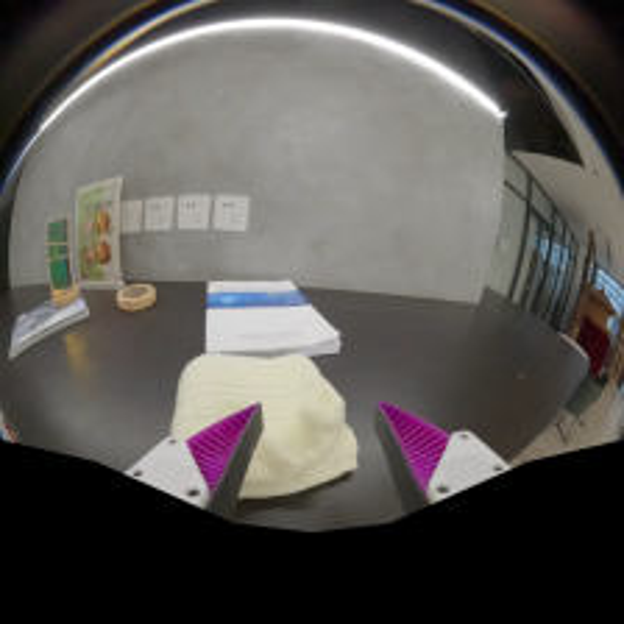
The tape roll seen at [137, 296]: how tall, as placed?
about 2.8cm

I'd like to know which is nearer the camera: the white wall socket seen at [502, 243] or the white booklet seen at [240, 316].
the white booklet

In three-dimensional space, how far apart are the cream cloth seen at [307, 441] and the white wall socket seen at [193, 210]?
about 58.1cm

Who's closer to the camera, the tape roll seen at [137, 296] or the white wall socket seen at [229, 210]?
the tape roll

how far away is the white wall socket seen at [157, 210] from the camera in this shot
about 50.0cm

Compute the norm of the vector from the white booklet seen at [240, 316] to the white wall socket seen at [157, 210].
about 39.3cm

